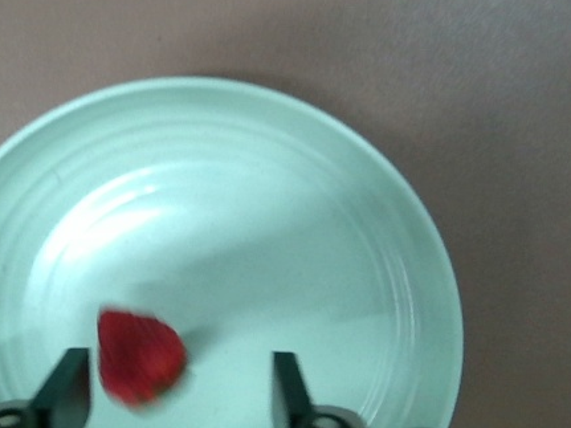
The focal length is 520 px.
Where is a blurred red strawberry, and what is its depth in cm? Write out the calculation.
Pixel: (141, 355)
Opposite edges: (141, 313), (145, 407)
Apparent size = sqrt((145 - 141)^2 + (407 - 313)^2) = 94 px
Real size ≈ 3.2 cm
Depth = focal length * real size / apparent size = 520 * 3.2 / 94 = 17.7 cm
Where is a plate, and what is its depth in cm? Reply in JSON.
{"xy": [223, 180], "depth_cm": 19.7}
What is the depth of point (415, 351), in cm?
19.3
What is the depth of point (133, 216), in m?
0.20
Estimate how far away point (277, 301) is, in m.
0.20
